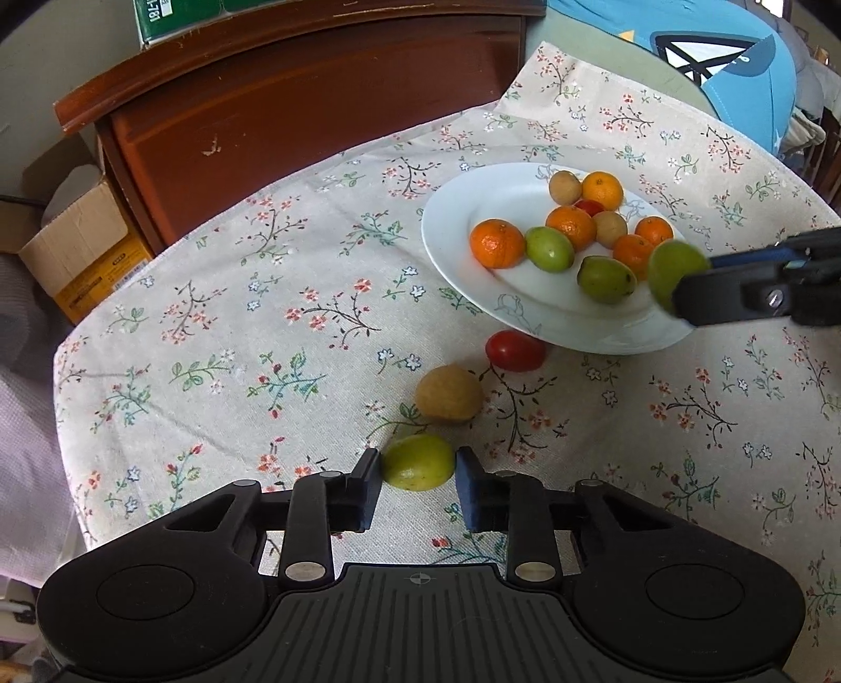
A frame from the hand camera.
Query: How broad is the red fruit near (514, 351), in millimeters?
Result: 20 millimeters
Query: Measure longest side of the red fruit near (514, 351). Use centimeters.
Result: 3.1 centimeters
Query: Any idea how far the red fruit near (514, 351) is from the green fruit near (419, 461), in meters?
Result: 0.075 meters
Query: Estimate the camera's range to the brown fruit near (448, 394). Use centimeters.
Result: 16.7 centimeters
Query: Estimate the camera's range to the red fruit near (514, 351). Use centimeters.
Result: 18.8 centimeters
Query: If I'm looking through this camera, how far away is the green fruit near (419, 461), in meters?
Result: 0.147 meters
